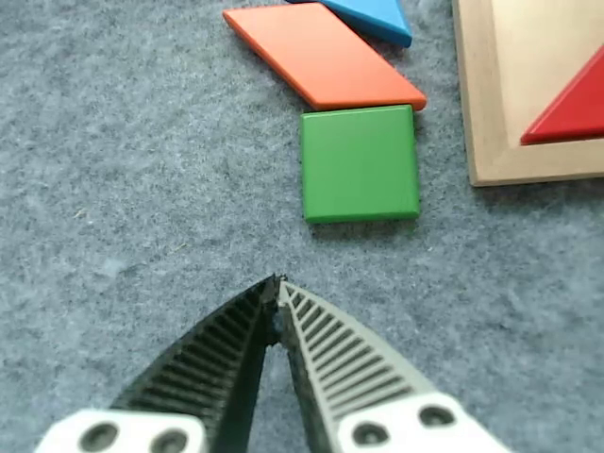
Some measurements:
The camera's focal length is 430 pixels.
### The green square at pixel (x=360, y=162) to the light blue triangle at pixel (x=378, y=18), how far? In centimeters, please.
4.7 cm.

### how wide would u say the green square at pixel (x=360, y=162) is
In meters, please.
0.034 m.

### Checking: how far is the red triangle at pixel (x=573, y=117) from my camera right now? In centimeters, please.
12.3 cm.

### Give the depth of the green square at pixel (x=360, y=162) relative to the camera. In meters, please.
0.130 m.

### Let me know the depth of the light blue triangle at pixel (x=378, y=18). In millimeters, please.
135 mm.

